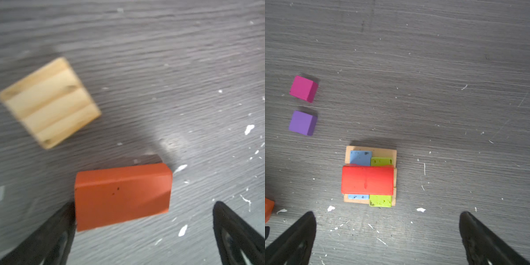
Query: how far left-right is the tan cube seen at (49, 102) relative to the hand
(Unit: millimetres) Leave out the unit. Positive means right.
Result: -41
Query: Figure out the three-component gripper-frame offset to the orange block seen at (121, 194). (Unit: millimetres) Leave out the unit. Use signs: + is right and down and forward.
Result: -12, -13, +1
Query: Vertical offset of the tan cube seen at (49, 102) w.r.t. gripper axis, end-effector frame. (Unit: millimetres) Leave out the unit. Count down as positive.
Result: -67
